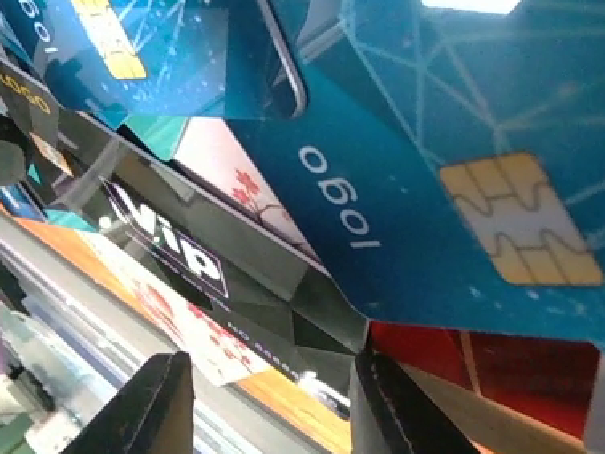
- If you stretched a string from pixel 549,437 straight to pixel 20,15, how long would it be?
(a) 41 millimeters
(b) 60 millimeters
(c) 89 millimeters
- c
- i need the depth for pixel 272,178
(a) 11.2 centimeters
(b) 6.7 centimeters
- b
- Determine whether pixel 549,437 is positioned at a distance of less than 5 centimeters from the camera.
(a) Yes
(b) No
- b
